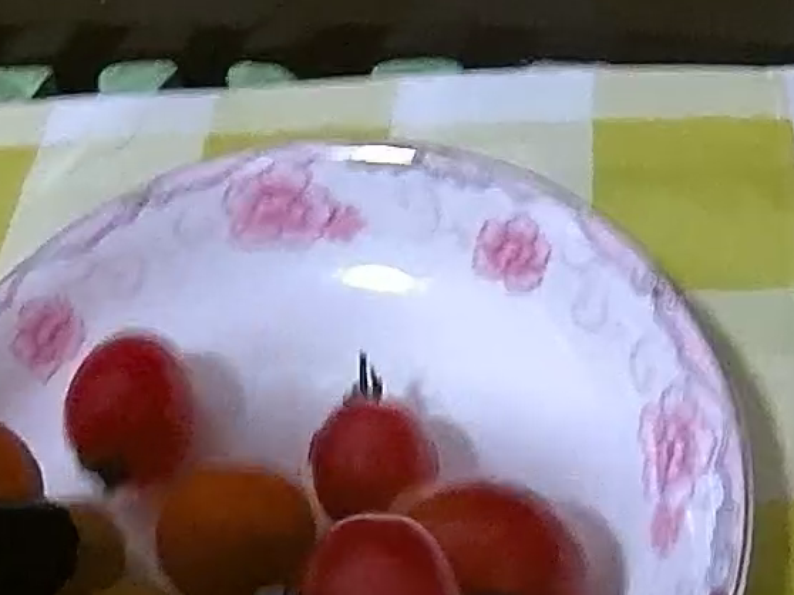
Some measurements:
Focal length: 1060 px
Between the fruit at (124, 400) and the white flowered plate at (559, 367), the distance is 94 millimetres.
The fruit at (124, 400) measures 29 millimetres across.
